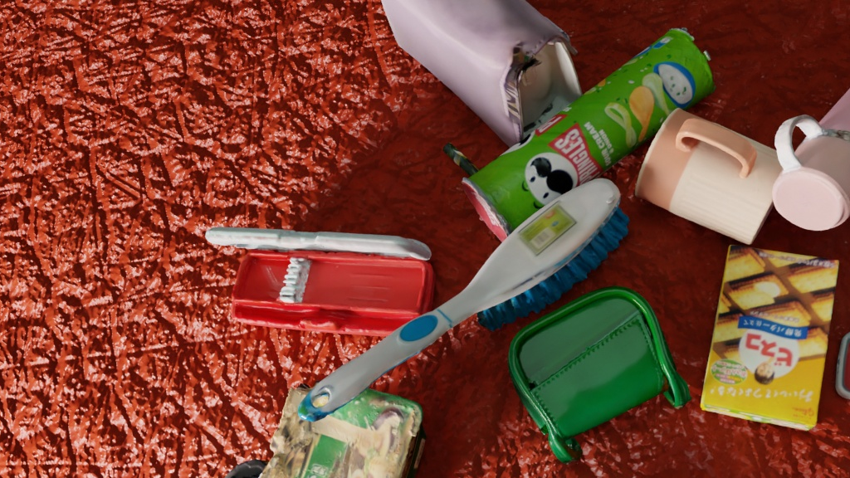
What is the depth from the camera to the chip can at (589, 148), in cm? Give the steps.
Opposite edges: (478, 214), (704, 52)
Actual span parallel to the image plane ≈ 24.7 cm
Span in the image = √((704 − 478)² + (214 − 52)²) = 278 px
Focal length ≈ 760 px
Distance from the camera = focal length × actual span / span in the image = 760 × 24.7 / 278 = 67.5 cm
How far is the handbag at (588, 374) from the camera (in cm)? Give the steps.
Opposite edges: (524, 405), (664, 335)
Actual span parallel to the image plane ≈ 13.0 cm
Span in the image = √((664 − 524)² + (405 − 335)²) = 157 px
Distance from the camera = focal length × actual span / span in the image = 760 × 13.0 / 157 = 62.9 cm
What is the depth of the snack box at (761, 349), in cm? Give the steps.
Opposite edges: (782, 251), (755, 421)
Actual span parallel to the image plane ≈ 14.0 cm
Span in the image = √((782 − 755)² + (421 − 251)²) = 172 px
Distance from the camera = focal length × actual span / span in the image = 760 × 14.0 / 172 = 61.9 cm
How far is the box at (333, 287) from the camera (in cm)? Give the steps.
Opposite edges: (206, 239), (431, 252)
Actual span parallel to the image plane ≈ 20.6 cm
Span in the image = √((431 − 206)² + (252 − 239)²) = 225 px
Distance from the camera = focal length × actual span / span in the image = 760 × 20.6 / 225 = 69.6 cm
